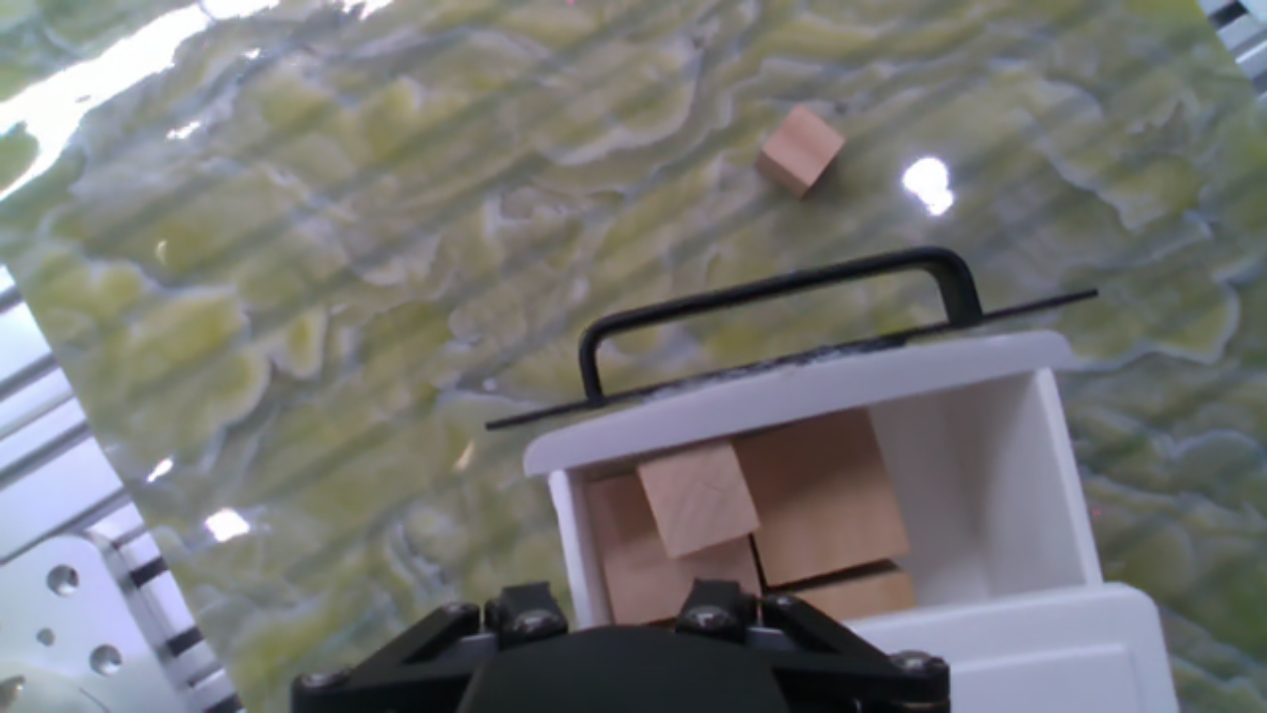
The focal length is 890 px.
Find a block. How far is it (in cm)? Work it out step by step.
Position in the image: (693, 478)
Edges: (653, 512), (746, 482)
Span in the image = √((746 - 653)² + (512 - 482)²) = 98 px
True span ≈ 3.2 cm
Depth = focal length · true span / span in the image = 890 · 3.2 / 98 = 29.1 cm
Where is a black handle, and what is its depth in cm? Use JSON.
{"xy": [939, 260], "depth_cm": 32.7}
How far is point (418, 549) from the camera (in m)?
0.457
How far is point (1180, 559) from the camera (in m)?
0.450
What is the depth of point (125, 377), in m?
0.463
